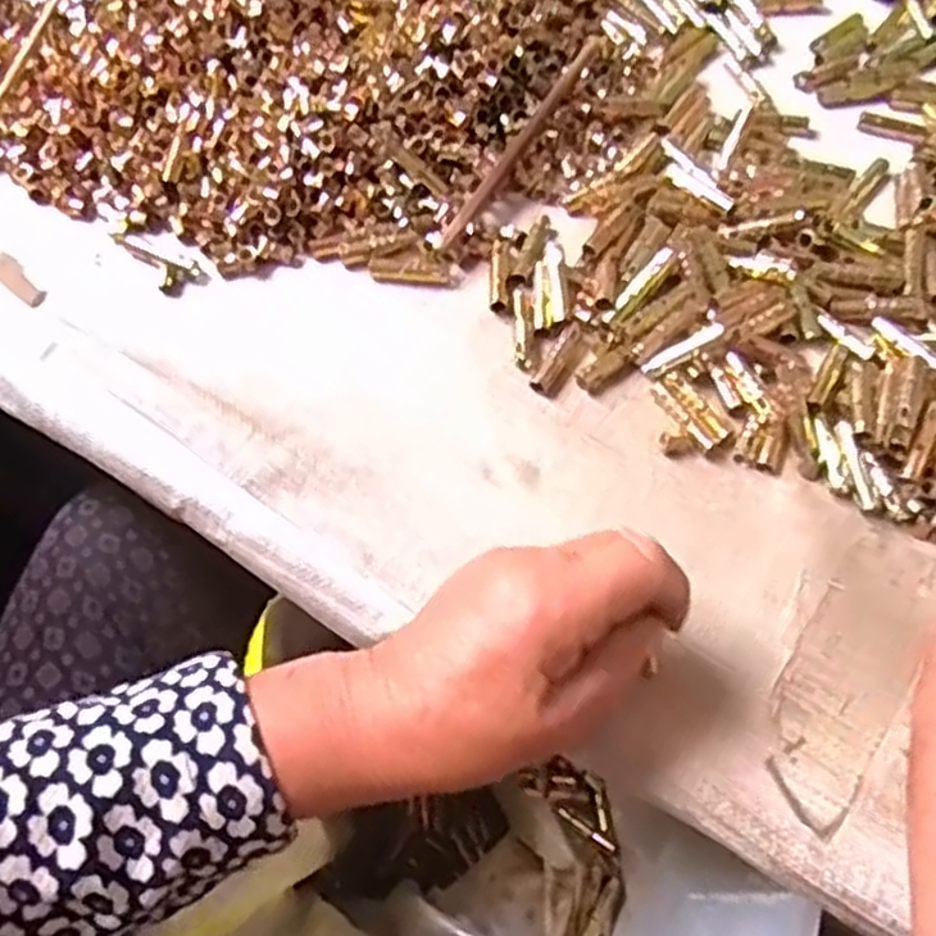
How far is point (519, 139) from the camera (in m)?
0.471
